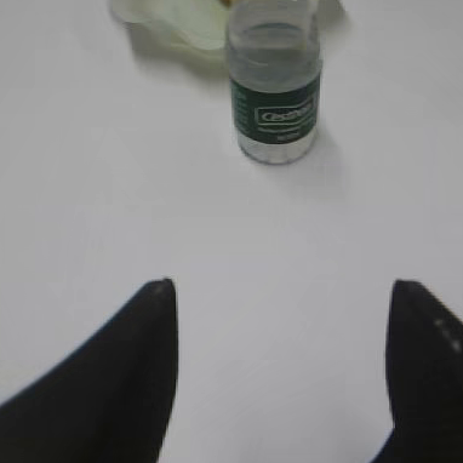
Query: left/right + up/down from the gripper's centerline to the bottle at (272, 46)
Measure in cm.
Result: left by 0.1 centimeters and up by 1.1 centimeters
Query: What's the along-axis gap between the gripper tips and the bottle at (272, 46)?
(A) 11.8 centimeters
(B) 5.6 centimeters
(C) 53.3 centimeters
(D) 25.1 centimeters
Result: (D)
